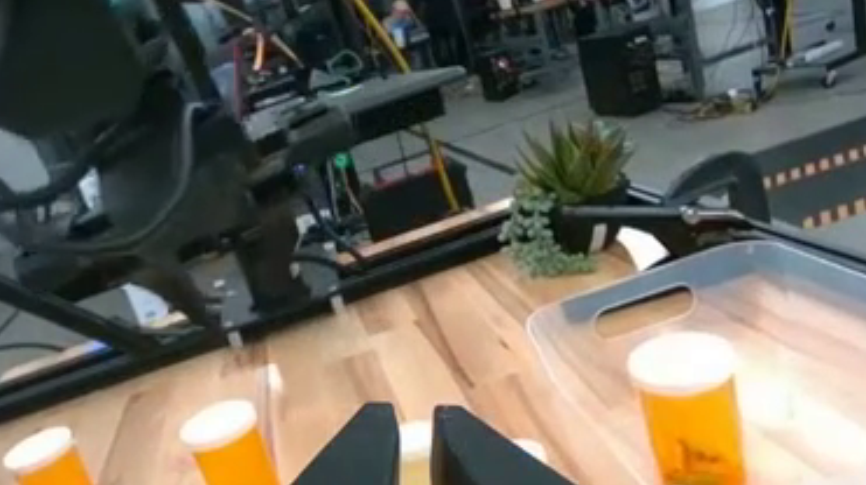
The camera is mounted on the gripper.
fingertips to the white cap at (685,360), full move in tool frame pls right by 14.3 cm, then down by 9.2 cm, then forward by 22.1 cm
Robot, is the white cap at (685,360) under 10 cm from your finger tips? no
